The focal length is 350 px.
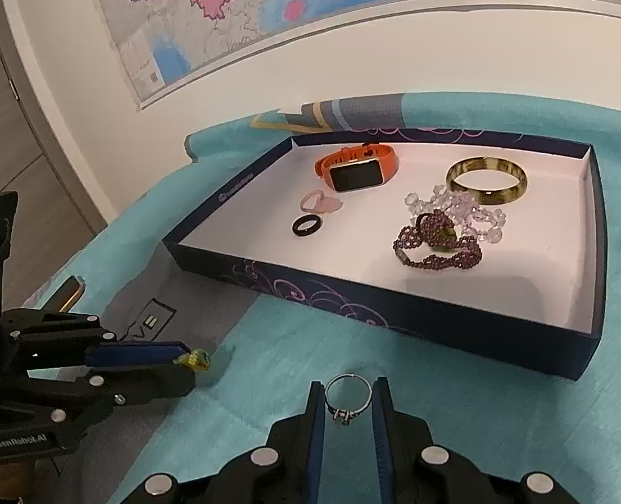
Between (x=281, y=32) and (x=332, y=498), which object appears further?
(x=281, y=32)

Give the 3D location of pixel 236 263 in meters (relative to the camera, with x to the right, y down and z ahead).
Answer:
(-0.046, 0.006, 0.210)

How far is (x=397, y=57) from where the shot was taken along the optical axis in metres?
0.324

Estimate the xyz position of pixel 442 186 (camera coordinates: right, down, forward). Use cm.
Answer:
(9.5, -5.1, 23.8)

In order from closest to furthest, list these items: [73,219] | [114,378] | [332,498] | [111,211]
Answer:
[332,498] < [114,378] < [73,219] < [111,211]

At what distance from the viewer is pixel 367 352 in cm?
15.7

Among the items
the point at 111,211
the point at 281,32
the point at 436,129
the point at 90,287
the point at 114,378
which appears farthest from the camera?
the point at 111,211

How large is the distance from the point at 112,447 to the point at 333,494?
14.3 centimetres

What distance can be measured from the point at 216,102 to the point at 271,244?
40.0 cm

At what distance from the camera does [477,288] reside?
162 mm

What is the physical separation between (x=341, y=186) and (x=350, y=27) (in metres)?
0.209

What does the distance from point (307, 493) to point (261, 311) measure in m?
0.148

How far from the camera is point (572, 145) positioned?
19.5 cm

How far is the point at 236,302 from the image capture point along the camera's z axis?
223 mm

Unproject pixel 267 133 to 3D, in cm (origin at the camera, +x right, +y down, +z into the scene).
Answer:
(-6.4, -17.4, 47.9)

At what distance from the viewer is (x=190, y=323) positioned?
0.224 meters

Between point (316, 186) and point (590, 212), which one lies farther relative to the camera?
point (316, 186)

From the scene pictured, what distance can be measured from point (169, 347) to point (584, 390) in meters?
0.200

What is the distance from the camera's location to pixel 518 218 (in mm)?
191

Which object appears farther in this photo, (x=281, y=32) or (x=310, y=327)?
(x=281, y=32)

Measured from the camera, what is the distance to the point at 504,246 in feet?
0.581

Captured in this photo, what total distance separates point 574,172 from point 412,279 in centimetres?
16.6

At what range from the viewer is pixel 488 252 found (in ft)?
0.585
